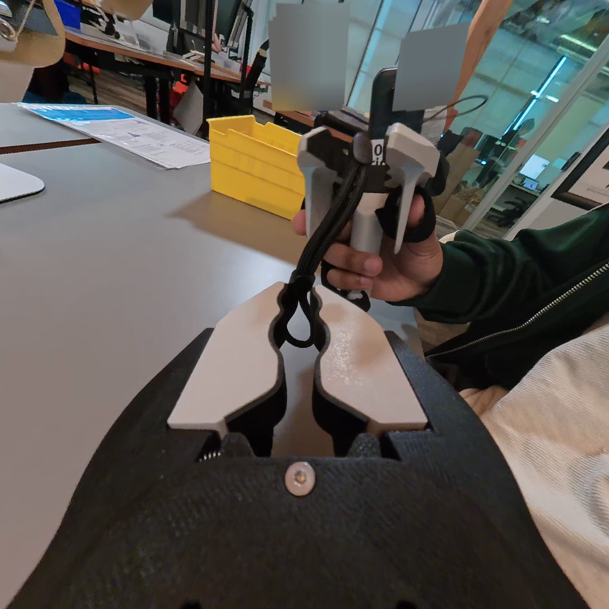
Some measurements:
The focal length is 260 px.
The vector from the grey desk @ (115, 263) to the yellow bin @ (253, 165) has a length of 26 cm.
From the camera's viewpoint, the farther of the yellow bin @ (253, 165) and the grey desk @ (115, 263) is the yellow bin.
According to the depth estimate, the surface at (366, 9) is 492 cm from the camera.
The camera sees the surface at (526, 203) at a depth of 399 cm.
